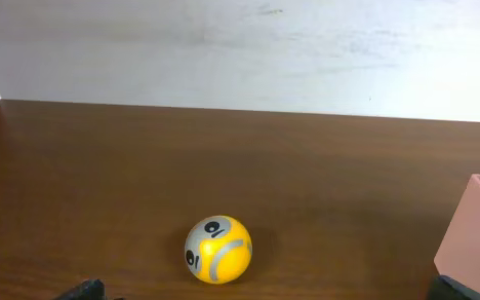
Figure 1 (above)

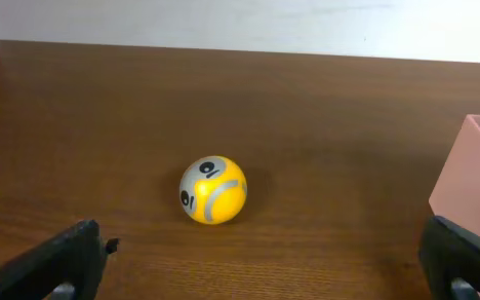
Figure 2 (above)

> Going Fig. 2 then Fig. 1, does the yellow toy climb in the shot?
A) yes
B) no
B)
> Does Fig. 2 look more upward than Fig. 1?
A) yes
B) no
B)
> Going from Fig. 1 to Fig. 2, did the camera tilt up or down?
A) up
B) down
B)
